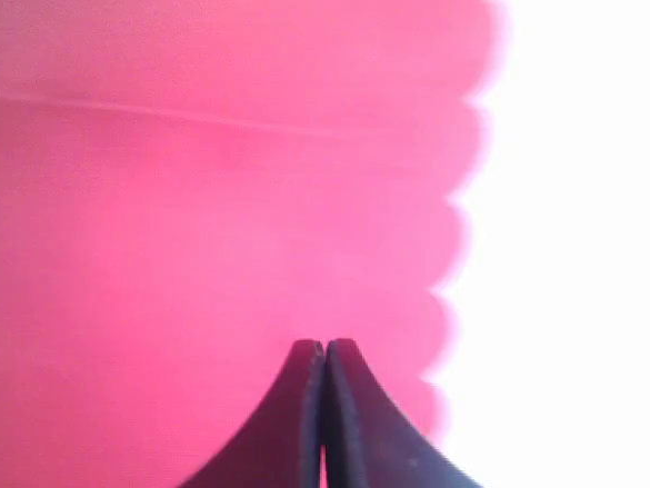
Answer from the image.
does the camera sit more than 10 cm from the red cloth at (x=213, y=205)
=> yes
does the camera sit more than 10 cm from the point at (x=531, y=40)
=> yes
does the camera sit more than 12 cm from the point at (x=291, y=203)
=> yes
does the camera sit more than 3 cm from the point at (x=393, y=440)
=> yes
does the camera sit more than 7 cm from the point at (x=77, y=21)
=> yes
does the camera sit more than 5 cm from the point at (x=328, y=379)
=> yes
